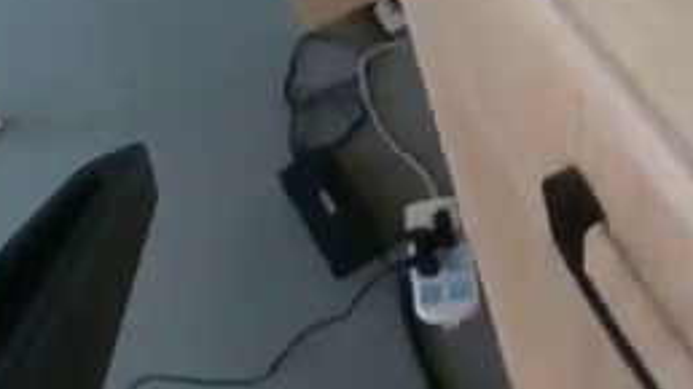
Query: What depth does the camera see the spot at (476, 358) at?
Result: 109 centimetres
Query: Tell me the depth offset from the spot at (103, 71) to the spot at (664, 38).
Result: -127 centimetres
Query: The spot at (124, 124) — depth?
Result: 140 centimetres
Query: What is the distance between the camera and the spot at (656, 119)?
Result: 18 centimetres
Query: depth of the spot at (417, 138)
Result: 123 centimetres
